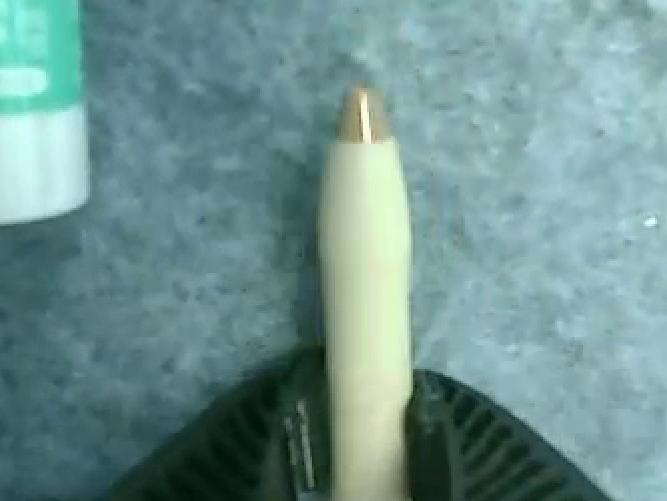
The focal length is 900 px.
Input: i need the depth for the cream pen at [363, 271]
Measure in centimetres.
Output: about 10 cm
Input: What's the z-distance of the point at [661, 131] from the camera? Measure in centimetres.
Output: about 11 cm
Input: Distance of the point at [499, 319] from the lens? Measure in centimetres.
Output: about 12 cm
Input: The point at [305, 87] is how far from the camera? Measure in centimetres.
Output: about 11 cm
